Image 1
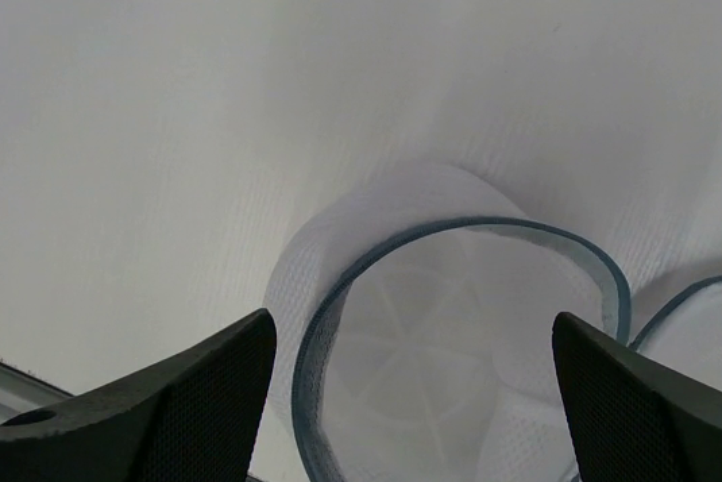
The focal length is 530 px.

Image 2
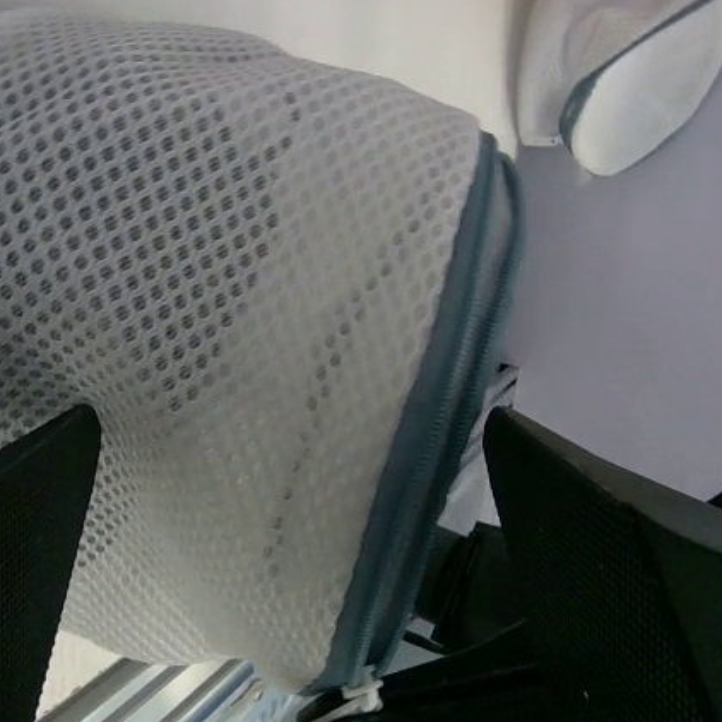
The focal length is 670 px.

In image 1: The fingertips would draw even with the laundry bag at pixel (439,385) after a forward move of 50mm.
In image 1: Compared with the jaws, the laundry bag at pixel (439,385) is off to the right.
